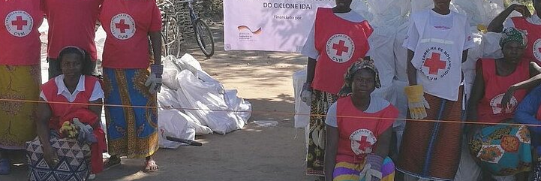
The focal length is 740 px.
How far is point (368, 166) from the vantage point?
4261 mm

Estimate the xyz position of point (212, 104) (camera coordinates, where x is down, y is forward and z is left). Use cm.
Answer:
(12, 674, 52)

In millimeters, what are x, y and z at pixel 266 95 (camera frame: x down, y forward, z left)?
(60, 8553, 43)

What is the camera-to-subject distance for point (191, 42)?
1381 cm

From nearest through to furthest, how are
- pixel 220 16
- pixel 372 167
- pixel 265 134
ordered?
pixel 372 167, pixel 265 134, pixel 220 16

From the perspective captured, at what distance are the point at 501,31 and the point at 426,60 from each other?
2.37ft

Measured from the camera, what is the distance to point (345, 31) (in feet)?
15.2

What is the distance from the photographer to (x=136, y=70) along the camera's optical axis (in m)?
5.12

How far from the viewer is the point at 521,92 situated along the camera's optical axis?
15.3 ft

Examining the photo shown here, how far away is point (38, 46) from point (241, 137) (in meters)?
2.03

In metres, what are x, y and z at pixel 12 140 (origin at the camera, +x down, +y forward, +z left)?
(0.35, 5.18, 1.80)

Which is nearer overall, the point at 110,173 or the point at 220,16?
the point at 110,173

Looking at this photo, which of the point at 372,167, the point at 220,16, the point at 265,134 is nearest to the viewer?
the point at 372,167

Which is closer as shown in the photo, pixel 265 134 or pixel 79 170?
pixel 79 170

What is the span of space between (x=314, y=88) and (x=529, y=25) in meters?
1.46

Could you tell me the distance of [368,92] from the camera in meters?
4.26

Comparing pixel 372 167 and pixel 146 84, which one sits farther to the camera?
pixel 146 84

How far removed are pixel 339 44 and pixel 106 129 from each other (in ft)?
6.17

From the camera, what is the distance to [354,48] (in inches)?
182

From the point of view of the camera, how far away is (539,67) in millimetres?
4671

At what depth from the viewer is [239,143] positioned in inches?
247

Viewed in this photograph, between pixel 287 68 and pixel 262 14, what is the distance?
393 cm

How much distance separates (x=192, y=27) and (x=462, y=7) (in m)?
8.84
